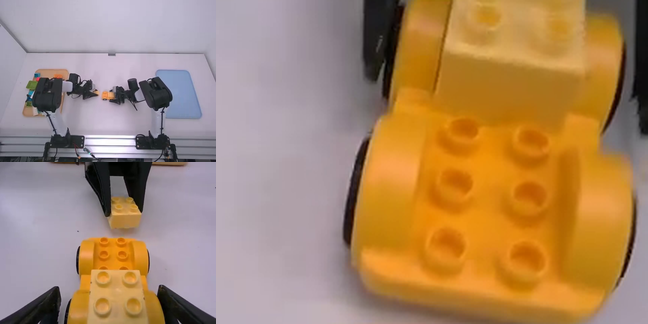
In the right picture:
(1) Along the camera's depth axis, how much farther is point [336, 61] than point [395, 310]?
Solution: 0.047 meters
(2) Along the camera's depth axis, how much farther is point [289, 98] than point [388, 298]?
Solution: 0.034 meters
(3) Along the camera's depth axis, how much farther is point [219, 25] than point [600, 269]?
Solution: 0.065 meters
